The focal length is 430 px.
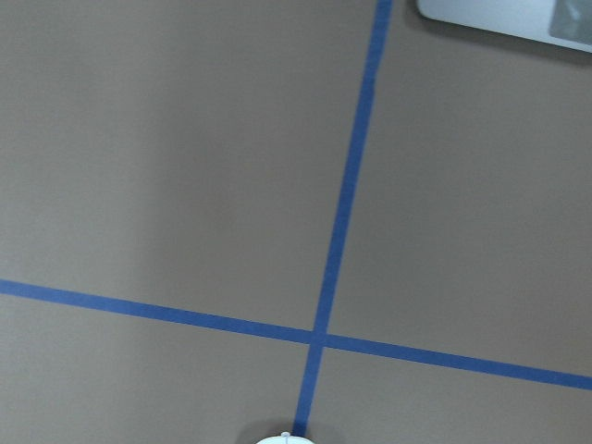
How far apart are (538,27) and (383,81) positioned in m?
0.104

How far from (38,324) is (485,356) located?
1.046 feet

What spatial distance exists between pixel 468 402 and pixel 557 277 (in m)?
0.111

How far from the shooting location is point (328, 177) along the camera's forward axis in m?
0.289

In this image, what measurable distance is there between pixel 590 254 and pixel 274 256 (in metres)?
0.224

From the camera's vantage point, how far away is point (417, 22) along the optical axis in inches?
10.82

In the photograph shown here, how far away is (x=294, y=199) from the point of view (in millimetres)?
290

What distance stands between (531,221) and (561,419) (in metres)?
0.155

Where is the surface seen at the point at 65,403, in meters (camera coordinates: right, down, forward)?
(-0.166, 0.130, 0.309)

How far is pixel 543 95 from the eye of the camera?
284mm

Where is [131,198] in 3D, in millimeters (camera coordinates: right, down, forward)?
(-110, -17, 288)

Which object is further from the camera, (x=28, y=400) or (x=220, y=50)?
(x=28, y=400)

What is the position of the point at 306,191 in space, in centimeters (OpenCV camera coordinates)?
(0.7, -2.2, 29.0)

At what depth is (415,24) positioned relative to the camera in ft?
0.903

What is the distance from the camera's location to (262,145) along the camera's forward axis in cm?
28.4

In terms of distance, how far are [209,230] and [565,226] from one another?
24.7 cm

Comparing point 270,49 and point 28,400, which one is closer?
point 270,49

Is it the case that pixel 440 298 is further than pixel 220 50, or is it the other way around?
pixel 440 298

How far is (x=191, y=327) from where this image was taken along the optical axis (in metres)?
0.303

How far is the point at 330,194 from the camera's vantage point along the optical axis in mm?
291

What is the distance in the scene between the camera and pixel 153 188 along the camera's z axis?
28.7 centimetres
